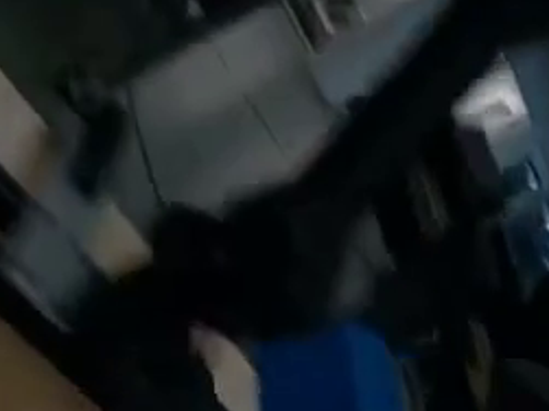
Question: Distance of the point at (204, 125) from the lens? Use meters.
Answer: 3.441

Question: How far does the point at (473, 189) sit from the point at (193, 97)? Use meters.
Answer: 3.140

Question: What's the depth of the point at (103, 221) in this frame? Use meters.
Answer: 0.485

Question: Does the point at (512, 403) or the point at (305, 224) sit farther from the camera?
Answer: point at (305, 224)

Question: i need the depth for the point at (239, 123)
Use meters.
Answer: 3.586

